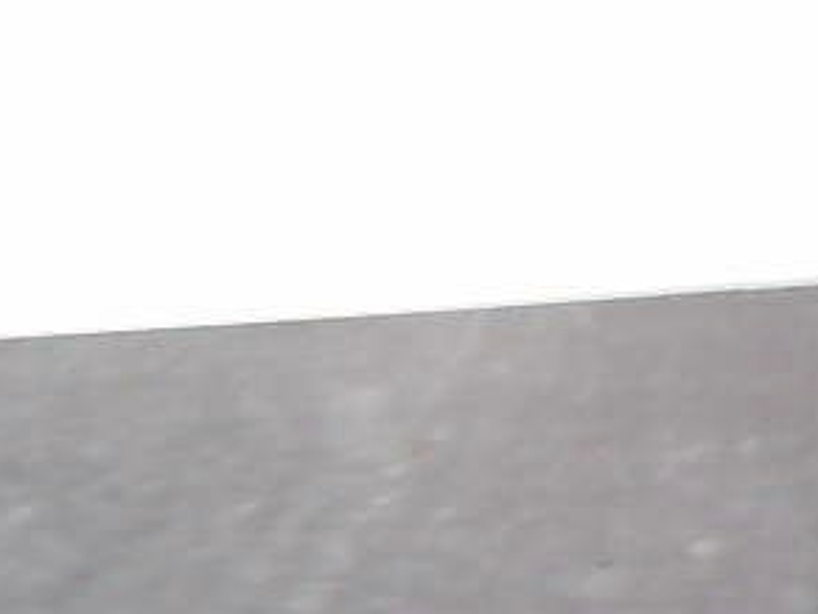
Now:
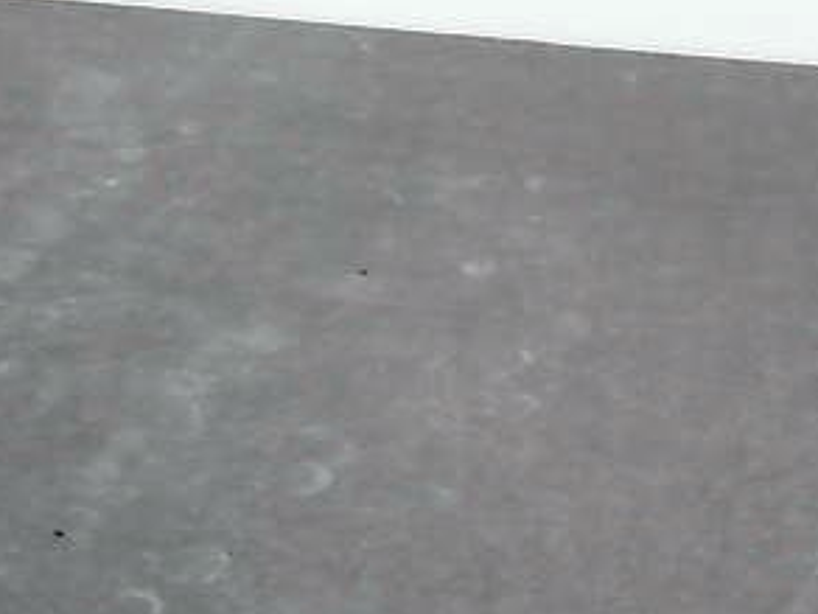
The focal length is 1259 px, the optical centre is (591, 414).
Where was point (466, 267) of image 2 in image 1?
[696, 548]
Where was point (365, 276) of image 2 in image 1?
[607, 569]
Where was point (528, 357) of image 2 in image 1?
out of view
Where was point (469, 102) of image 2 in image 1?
[679, 366]
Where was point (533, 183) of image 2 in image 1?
[746, 447]
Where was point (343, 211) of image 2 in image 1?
[580, 503]
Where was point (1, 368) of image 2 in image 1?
out of view
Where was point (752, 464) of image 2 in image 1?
out of view
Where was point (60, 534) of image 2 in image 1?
out of view
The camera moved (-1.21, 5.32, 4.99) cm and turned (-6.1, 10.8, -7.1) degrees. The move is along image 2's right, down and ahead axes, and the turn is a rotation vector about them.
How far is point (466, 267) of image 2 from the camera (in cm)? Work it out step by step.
Same point in image 1: (696, 548)
Lens distortion: small
With the camera's turn undone = (696, 548) rotated by (6.1, -10.8, 7.1) degrees = (449, 411)
Disparity in y = 411 - 267 = 144 px
Pixels from centre = 411 - 414 = -3 px
Depth = (focal length * move down - pixels from centre * move ahead) / disparity = (1259 * 5.32 - (-3) * 4.99) / 144 = (6697.88 - (-14.97)) / 144 = 6712.85 / 144 = 46.6 cm
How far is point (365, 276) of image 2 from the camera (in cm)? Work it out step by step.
Same point in image 1: (607, 569)
Lens distortion: small
With the camera's turn undone = (607, 569) rotated by (6.1, -10.8, 7.1) degrees = (357, 422)
Disparity in y = 422 - 276 = 146 px
Pixels from centre = 422 - 414 = 8 px
Depth = (focal length * move down - pixels from centre * move ahead) / disparity = (1259 * 5.32 - 8 * 4.99) / 146 = (6697.88 - 39.92) / 146 = 6657.96 / 146 = 45.6 cm
